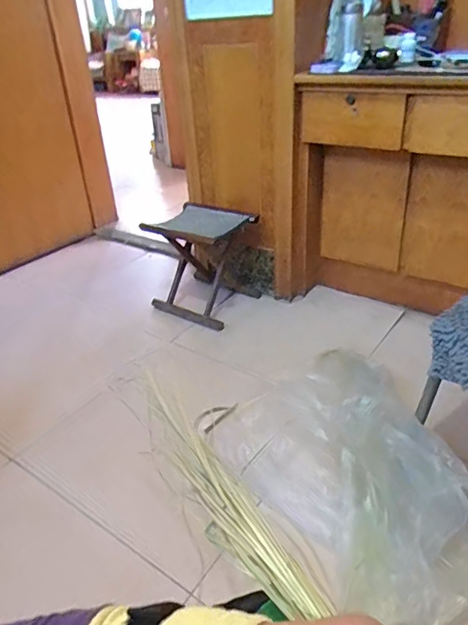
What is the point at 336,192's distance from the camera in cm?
163.2

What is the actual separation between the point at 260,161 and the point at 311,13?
0.477 metres

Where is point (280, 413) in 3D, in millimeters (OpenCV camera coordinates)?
(114, 249, 1174)

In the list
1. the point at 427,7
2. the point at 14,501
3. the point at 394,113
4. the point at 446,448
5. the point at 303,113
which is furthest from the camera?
the point at 427,7

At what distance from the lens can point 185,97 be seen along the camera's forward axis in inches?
67.84

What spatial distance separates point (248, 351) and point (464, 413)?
63.6 cm

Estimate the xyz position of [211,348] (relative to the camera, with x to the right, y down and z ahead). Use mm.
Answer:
(-77, 122, 1600)

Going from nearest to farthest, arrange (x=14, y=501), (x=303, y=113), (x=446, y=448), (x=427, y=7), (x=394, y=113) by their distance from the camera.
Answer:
(x=446, y=448), (x=14, y=501), (x=394, y=113), (x=303, y=113), (x=427, y=7)

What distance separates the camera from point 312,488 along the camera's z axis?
103.7cm

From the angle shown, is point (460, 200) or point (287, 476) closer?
point (287, 476)

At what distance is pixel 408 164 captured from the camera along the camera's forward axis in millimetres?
1458

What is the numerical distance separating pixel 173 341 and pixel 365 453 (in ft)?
2.846

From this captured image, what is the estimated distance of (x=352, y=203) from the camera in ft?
5.333

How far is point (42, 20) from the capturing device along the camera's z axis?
1967mm

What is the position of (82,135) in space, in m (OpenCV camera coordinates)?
(-0.742, -0.867, 2.334)

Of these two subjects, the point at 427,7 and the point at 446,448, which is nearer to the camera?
the point at 446,448

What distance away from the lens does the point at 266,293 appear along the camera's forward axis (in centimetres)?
184.9

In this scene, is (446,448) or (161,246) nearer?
(446,448)

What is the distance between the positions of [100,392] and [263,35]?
3.651 feet

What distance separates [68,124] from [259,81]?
3.565ft

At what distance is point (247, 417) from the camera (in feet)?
3.814

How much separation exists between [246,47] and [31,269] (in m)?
1.476

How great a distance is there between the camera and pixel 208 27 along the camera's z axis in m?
1.473
